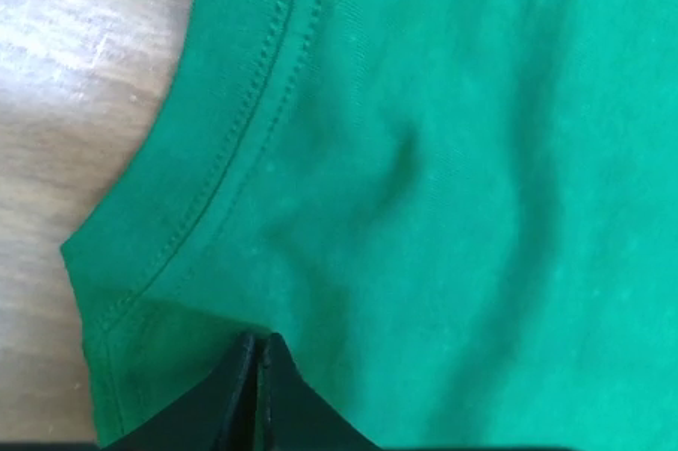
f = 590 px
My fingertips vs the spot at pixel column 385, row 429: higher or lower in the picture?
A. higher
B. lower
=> A.
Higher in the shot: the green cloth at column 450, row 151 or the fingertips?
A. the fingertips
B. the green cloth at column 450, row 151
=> B.
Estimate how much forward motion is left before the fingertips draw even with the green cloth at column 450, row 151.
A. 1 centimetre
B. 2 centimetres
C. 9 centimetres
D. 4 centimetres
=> D.
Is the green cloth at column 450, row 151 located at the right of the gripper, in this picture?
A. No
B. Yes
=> B.
